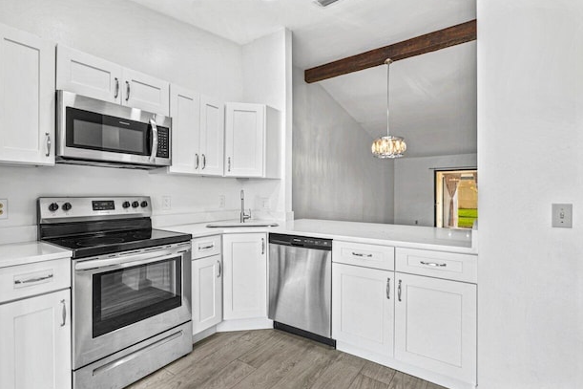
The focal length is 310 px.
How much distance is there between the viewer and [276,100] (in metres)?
3.39

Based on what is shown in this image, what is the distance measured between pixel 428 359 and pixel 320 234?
3.55 ft

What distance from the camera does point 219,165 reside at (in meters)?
2.96

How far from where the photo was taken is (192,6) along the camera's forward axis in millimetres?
2824

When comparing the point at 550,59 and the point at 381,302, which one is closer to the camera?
the point at 550,59

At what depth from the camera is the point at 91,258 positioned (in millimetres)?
1755

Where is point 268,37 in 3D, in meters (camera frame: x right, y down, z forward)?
(-0.25, -1.69, 3.42)

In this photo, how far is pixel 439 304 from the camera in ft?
6.47

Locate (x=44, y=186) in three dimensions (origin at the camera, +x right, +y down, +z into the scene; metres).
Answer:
(-1.65, -0.05, 2.07)

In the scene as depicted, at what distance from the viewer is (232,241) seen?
8.78 feet

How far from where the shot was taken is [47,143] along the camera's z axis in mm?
1838

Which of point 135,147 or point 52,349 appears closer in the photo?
point 52,349

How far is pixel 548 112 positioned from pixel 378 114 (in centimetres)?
426

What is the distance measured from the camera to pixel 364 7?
2940 mm

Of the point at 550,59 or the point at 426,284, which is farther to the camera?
the point at 426,284

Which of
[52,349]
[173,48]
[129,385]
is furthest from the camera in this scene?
[173,48]

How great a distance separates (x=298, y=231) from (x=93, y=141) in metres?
1.59

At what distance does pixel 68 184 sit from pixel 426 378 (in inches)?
109

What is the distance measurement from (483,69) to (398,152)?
8.46 feet

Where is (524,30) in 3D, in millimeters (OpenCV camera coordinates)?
(1232, -868, 1689)

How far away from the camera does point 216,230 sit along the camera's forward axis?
8.51 feet

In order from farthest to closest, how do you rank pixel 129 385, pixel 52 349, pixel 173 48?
pixel 173 48, pixel 129 385, pixel 52 349

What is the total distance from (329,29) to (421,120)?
10.8ft
